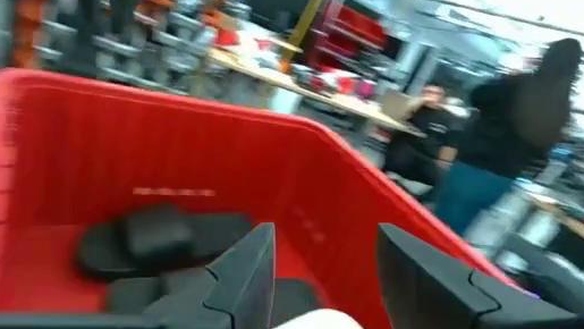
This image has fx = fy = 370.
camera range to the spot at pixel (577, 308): 6.8 ft
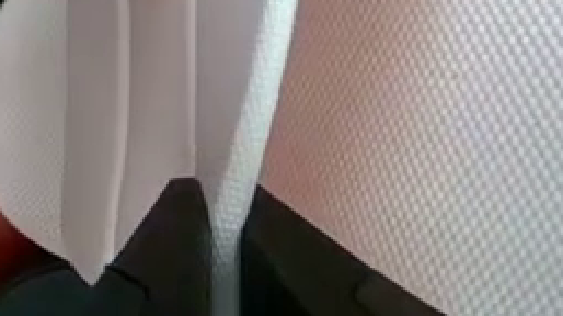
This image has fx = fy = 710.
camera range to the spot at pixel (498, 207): 0.4 ft
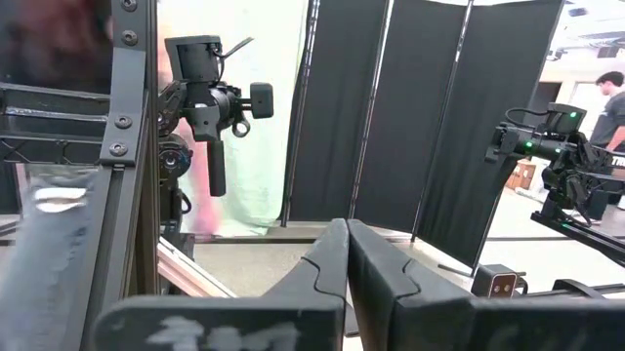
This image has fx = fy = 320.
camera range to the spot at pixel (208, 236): 7.3 ft
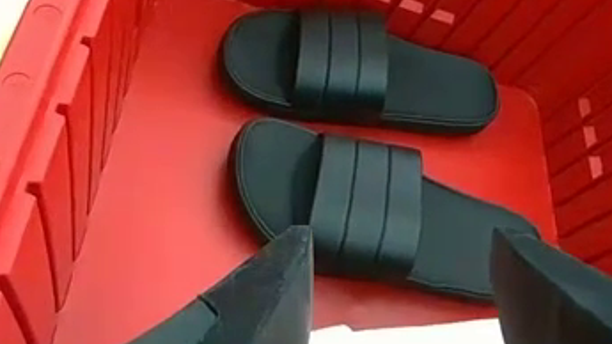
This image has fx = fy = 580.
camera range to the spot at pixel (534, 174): 1.8 ft
